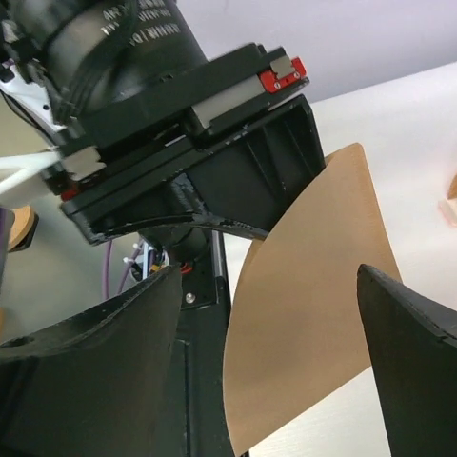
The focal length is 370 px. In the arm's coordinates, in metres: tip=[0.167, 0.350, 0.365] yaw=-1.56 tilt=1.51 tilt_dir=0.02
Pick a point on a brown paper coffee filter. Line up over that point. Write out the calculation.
Brown paper coffee filter: at (295, 338)
Spot straight below the gripper: (275, 290)
Offset right in the picture ≈ 0.005 m
Offset up in the picture ≈ -0.015 m
Picture right, in the arm's axes = (cos(yaw), sin(yaw)) = (cos(-1.56), sin(-1.56)) = (0.011, -1.000)
Picture up, in the arm's axes = (-sin(yaw), cos(yaw)) = (1.000, 0.011)
Move = offset right × picture right + offset up × picture up = 0.005 × (0.011, -1.000) + (-0.015) × (1.000, 0.011) = (-0.015, -0.005) m
Goal = tip + move = (0.167, 0.350) + (-0.015, -0.005) = (0.152, 0.345) m
Length of the move = √((-0.015)² + (-0.005)²) = 0.016 m
Already lined up (within 0.02 m)? 0.016 < 0.02, so yes
